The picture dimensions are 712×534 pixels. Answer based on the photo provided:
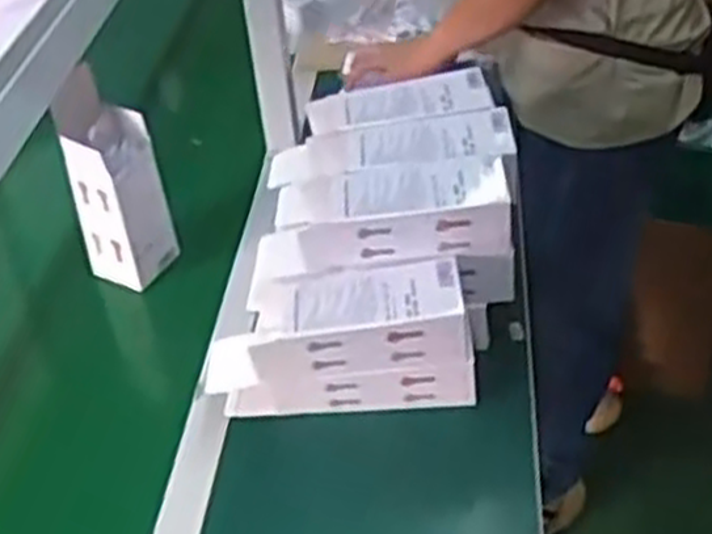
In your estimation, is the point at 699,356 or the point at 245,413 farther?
the point at 699,356

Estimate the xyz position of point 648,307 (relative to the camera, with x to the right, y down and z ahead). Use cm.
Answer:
(49.2, 6.8, 165.6)

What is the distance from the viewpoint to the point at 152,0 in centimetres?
168.7

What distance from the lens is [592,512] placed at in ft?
5.77

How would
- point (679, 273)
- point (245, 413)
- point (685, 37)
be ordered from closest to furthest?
point (245, 413) → point (685, 37) → point (679, 273)

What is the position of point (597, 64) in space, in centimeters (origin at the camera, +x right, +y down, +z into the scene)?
(29.6, -24.7, 118.2)

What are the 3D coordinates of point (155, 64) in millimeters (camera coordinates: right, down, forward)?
(-337, -344, 1700)

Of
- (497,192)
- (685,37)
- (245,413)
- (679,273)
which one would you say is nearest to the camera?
(497,192)

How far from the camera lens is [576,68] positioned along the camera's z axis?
1202mm

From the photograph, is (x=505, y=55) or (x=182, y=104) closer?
(x=505, y=55)

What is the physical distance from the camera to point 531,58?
4.010ft

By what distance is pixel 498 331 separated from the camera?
1044mm

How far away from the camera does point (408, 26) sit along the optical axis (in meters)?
1.46

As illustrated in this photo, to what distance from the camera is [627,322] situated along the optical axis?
5.452 ft

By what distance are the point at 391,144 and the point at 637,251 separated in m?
0.75

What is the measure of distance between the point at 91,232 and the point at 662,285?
3.127ft

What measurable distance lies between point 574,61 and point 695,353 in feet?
2.43

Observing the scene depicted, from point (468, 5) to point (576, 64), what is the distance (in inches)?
6.25

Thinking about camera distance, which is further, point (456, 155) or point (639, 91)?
point (639, 91)

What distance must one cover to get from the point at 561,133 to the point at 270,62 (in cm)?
39.1

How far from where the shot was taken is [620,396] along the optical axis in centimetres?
172.6

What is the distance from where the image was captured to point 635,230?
61.21 inches

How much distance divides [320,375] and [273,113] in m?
0.44
